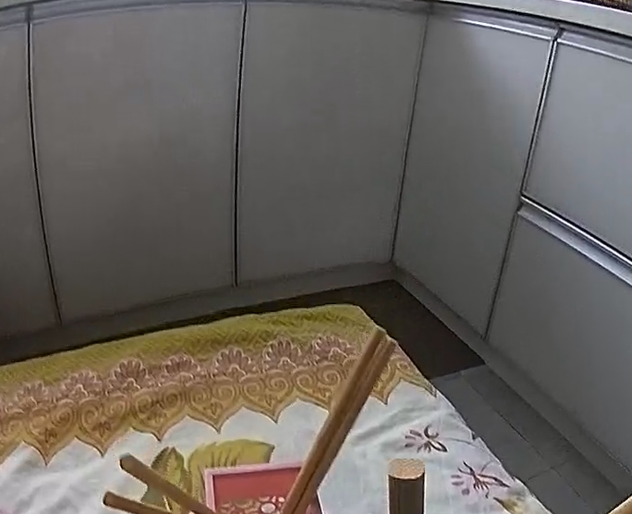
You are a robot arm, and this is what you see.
- point column 127, row 78 observed depth (millimeters): 997
- point column 500, row 434 depth (from camera) (millimeters): 1001
- farther from viewpoint point column 99, row 29 vs point column 480, row 271: point column 480, row 271
- point column 184, row 109 range from camera (millimeters): 1071
- point column 480, row 271 distance from point column 449, row 372 (millimeters): 228
- 3D dist point column 127, row 78 to point column 99, row 29 (millimeters): 114
